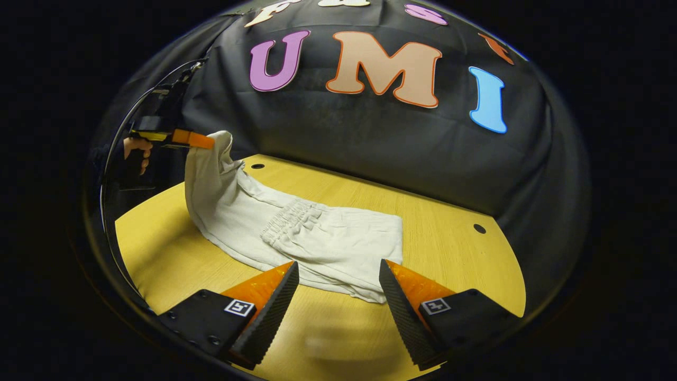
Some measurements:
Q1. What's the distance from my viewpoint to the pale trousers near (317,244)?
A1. 0.287 meters

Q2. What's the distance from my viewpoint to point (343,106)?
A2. 0.473 meters

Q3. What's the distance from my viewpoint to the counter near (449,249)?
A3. 0.333 meters

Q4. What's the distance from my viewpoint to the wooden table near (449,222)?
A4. 0.437 meters

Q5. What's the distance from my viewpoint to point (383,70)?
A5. 0.369 meters

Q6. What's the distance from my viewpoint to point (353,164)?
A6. 0.584 meters

